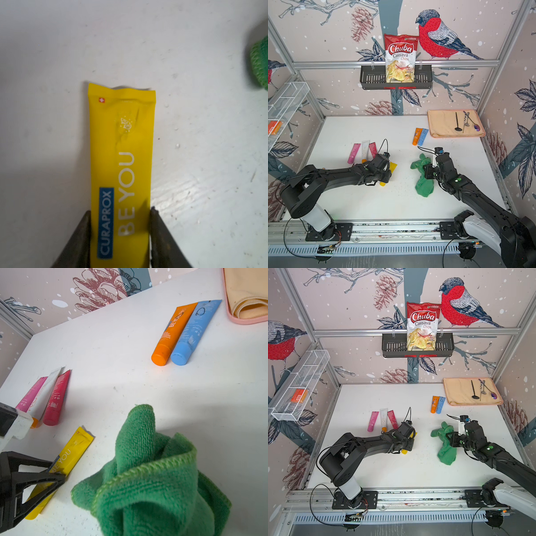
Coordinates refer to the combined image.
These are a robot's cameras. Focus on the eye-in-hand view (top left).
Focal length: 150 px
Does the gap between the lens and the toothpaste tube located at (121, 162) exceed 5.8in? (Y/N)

N

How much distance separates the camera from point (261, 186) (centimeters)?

Close to 12.1cm.

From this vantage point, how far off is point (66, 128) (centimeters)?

9.0cm or so.

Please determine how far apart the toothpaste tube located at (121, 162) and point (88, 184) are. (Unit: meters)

0.027m or so.

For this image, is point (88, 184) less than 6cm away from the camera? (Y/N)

N

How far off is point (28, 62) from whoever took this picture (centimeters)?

Roughly 8.5cm from the viewpoint.

